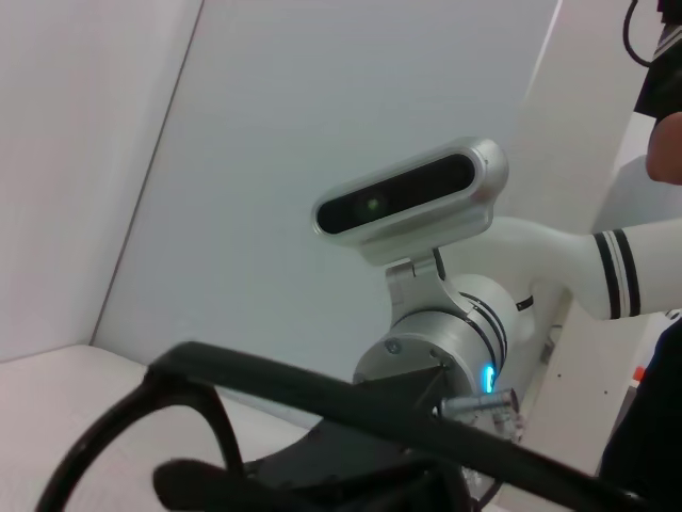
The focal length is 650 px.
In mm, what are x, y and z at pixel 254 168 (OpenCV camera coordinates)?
(-92, -104, 744)

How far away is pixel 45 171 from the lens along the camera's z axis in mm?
584

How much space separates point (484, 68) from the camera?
0.692 m

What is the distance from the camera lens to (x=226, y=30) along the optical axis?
74.5cm

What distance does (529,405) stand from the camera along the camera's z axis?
1.839 meters

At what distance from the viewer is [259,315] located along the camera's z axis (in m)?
0.750

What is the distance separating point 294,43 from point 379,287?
0.950ft

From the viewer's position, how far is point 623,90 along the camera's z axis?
1851mm

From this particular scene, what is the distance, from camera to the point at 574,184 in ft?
5.814

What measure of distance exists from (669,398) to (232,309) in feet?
2.252

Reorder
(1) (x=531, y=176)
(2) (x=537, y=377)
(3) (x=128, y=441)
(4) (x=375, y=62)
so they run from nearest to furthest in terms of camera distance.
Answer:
(3) (x=128, y=441) < (4) (x=375, y=62) < (1) (x=531, y=176) < (2) (x=537, y=377)

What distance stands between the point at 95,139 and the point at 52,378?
0.237 meters

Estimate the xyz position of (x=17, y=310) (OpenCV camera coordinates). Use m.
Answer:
(-0.298, 0.049, 0.617)

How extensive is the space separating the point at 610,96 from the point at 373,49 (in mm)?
1327

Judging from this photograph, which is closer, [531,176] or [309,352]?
[309,352]

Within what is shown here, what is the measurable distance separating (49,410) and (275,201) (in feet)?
1.044

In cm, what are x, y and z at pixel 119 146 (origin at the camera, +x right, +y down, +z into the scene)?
(-22.6, -11.9, 69.1)

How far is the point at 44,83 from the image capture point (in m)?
0.541

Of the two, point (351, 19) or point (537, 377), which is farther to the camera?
point (537, 377)

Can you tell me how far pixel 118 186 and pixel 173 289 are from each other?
0.134 metres

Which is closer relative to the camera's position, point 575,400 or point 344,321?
point 344,321

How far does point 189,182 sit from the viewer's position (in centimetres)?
75.9

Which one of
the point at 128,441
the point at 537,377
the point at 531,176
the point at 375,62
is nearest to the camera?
the point at 128,441
